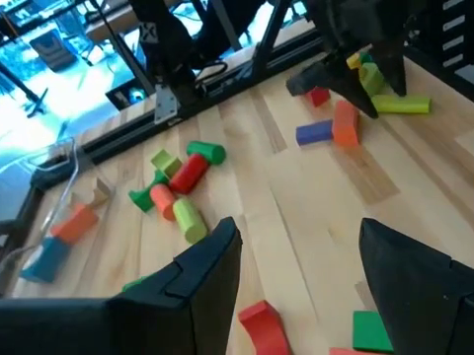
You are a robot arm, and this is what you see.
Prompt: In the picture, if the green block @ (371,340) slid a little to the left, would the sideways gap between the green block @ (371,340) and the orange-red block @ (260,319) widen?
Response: no

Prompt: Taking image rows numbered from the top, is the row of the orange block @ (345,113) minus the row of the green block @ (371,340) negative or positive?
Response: negative

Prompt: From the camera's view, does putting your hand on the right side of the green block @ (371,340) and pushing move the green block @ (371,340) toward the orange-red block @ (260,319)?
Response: yes

